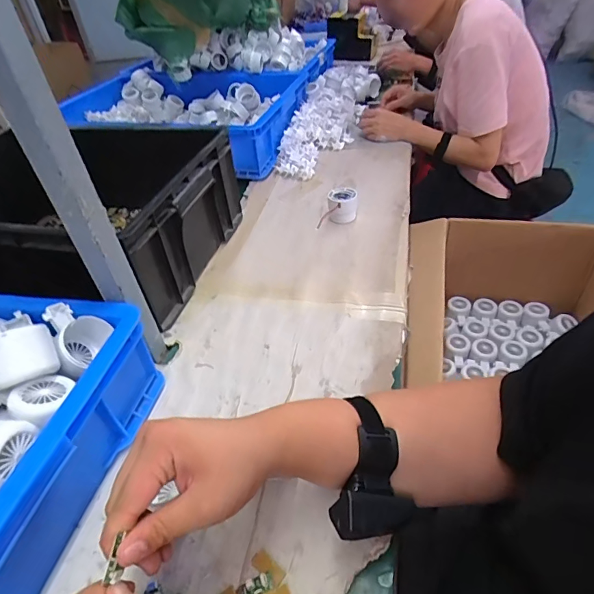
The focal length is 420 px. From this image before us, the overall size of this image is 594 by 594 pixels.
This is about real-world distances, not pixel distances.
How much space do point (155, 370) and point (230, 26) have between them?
1174mm

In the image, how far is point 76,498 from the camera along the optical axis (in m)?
0.415

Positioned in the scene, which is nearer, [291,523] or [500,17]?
[291,523]

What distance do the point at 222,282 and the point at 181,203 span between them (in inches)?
5.50

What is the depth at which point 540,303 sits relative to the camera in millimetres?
1028

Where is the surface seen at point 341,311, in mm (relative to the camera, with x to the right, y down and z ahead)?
(65, 21, 612)

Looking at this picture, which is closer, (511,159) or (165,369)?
(165,369)

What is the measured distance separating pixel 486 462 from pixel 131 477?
29.8 cm

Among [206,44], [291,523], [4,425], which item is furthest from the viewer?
[206,44]

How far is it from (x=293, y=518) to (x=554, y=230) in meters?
0.840

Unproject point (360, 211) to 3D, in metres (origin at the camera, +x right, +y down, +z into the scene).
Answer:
(0.123, -0.165, 0.821)

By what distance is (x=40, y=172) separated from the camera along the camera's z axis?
38.3 centimetres

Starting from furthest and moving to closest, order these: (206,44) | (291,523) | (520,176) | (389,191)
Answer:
(206,44) > (520,176) > (389,191) > (291,523)

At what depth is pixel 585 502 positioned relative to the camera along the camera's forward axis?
0.827 feet

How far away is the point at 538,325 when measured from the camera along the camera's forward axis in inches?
39.72

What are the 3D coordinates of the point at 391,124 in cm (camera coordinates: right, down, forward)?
(24.0, -43.7, 108.2)

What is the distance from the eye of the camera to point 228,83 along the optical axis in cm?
130.1

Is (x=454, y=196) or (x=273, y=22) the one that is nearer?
(x=454, y=196)

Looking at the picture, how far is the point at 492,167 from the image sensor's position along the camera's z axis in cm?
104.9

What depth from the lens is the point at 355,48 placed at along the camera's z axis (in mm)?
1866

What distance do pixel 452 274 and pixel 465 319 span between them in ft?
0.414

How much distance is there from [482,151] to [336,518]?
3.108 ft

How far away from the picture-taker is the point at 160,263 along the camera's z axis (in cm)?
60.5
